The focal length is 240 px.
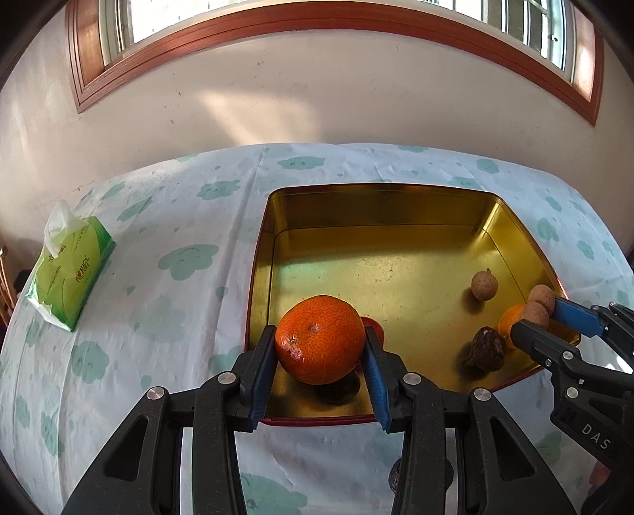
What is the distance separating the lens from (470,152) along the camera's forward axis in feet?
1.517

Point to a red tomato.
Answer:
(375, 328)

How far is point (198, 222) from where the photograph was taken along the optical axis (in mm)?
254

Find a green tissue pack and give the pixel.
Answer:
[67, 273]

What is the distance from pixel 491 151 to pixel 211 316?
675 millimetres

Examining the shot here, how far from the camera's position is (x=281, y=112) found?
0.434 m

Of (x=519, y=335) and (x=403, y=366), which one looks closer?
(x=403, y=366)

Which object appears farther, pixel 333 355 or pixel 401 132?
pixel 401 132

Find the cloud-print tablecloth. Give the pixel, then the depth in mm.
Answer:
(167, 246), 232 mm

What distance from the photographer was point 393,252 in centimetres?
21.4

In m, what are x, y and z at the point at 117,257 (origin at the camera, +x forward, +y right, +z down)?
(0.225, -0.249, -0.013)

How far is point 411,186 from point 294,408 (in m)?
0.202

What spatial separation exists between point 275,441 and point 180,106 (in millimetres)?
618

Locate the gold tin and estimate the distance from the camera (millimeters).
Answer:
[380, 206], 218 millimeters

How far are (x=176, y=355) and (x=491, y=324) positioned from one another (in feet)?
0.834

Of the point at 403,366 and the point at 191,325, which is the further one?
the point at 191,325

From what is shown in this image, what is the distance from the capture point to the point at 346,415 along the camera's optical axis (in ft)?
0.430

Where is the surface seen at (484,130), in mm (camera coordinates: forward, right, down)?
(413, 397, -328)

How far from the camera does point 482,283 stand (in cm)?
16.6

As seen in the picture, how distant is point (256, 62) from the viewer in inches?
13.49

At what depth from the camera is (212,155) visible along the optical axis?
0.367 metres
